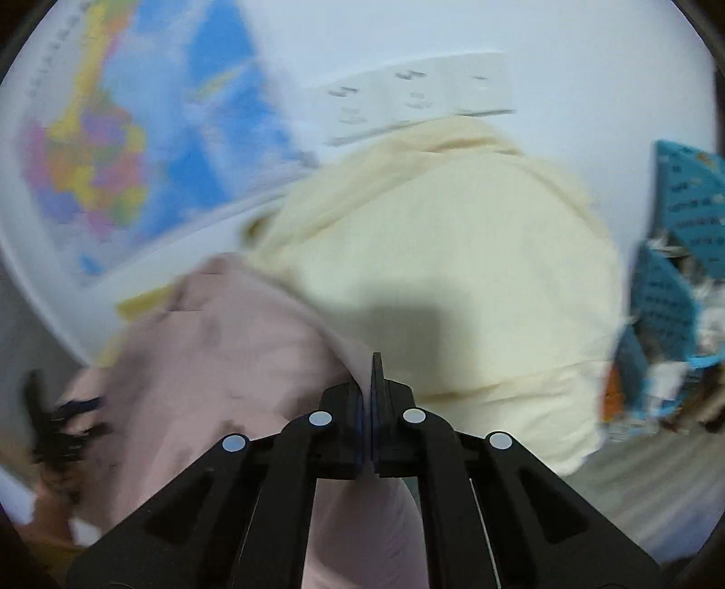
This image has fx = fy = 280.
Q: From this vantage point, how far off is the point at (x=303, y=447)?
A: about 6.2 cm
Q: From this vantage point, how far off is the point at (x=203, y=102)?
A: about 25.5 cm
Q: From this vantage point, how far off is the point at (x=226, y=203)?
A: about 35.9 cm
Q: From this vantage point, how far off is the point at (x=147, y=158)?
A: about 30.1 cm
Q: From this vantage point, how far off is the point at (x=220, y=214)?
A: about 37.2 cm
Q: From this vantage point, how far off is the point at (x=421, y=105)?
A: about 26.0 cm
